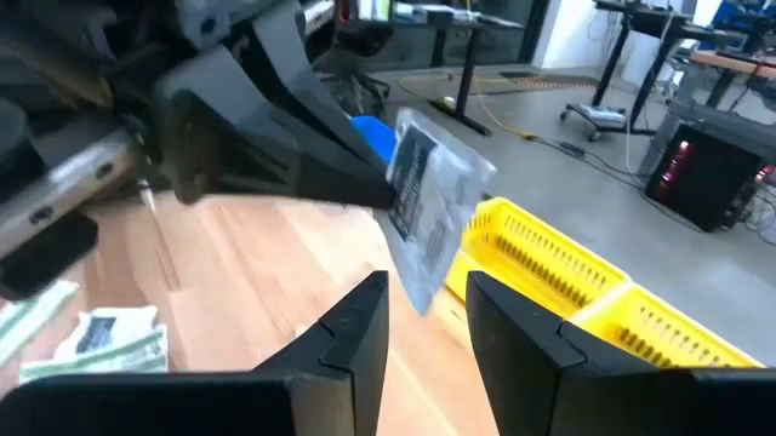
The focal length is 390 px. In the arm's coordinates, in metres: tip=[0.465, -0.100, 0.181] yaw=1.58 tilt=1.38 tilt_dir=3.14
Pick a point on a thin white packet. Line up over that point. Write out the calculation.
Thin white packet: at (440, 173)
Spot straight below the gripper: (433, 285)
Gap right in the picture ≈ 0.000 m
Gap up in the picture ≈ 0.018 m
Picture right, in the arm's axes = (cos(yaw), sin(yaw)) = (cos(1.58), sin(1.58)) = (-0.009, 1.000)
Picture up, in the arm's axes = (-sin(yaw), cos(yaw)) = (-1.000, -0.009)
Move = gap right · picture right + gap up · picture up = 0.000 · (-0.009, 1.000) + 0.018 · (-1.000, -0.009) = (-0.018, 0.000) m
Goal = tip + move = (0.465, -0.100) + (-0.018, 0.000) = (0.447, -0.100) m
Distance to move = √((-0.018)² + 0.000²) = 0.018 m
Lined up to begin with (within 0.02 m)? 0.018 < 0.02, so yes
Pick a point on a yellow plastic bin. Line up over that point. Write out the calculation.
Yellow plastic bin: at (515, 248)
Spot straight below the gripper: (433, 285)
Gap right in the picture ≈ 0.129 m
Gap up in the picture ≈ 0.258 m
Picture right, in the arm's axes = (cos(yaw), sin(yaw)) = (cos(1.58), sin(1.58)) = (-0.009, 1.000)
Picture up, in the arm's axes = (-sin(yaw), cos(yaw)) = (-1.000, -0.009)
Move = gap right · picture right + gap up · picture up = 0.129 · (-0.009, 1.000) + 0.258 · (-1.000, -0.009) = (-0.259, 0.127) m
Goal = tip + move = (0.465, -0.100) + (-0.259, 0.127) = (0.206, 0.027) m
Distance to move = √((-0.259)² + 0.127²) = 0.288 m
Lined up to begin with (within 0.02 m)? 0.288 ≥ 0.02, so no
